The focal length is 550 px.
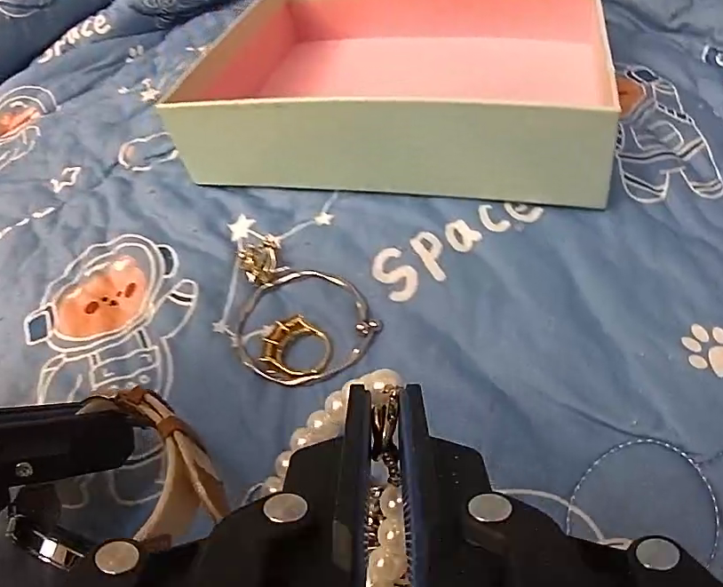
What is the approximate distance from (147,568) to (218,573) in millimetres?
11

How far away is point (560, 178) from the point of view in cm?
19.8

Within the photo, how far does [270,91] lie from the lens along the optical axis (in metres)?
0.310

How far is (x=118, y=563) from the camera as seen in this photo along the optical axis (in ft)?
0.214

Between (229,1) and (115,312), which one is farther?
(229,1)

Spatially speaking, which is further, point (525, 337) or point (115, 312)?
point (115, 312)

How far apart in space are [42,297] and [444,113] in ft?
0.660

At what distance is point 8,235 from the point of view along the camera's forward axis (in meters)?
0.266

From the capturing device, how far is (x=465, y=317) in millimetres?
190

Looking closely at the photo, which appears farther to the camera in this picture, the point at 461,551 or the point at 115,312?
the point at 115,312

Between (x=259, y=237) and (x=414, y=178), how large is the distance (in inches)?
2.81

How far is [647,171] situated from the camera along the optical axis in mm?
214

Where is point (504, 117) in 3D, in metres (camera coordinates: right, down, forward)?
(0.051, -0.062, 0.183)

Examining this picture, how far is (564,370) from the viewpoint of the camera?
171 millimetres

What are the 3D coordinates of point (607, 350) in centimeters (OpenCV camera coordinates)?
(8.3, 2.0, 17.2)

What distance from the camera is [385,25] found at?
1.033 feet

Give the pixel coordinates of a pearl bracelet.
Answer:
(325, 424)

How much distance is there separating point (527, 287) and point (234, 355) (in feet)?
0.362
